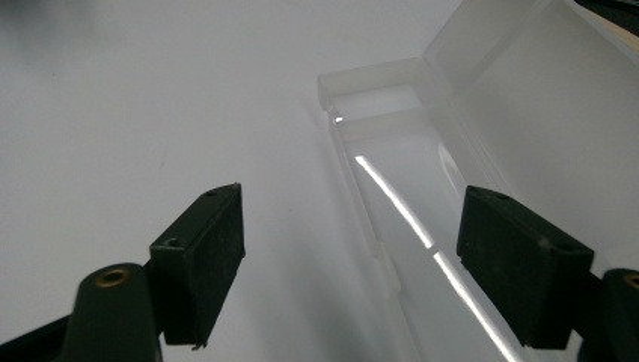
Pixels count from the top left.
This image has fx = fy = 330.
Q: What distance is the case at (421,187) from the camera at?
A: roughly 7.5 in
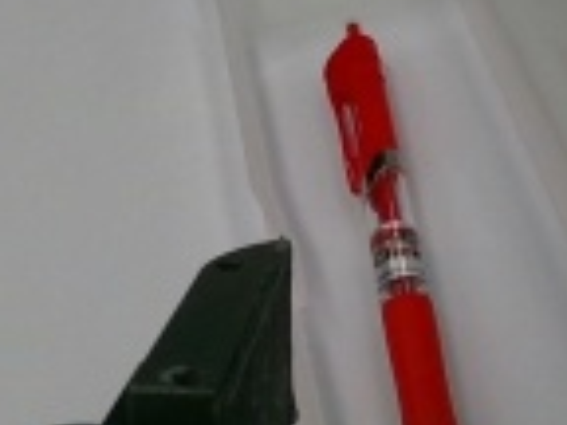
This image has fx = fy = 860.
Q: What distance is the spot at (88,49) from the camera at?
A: roughly 11.0 in
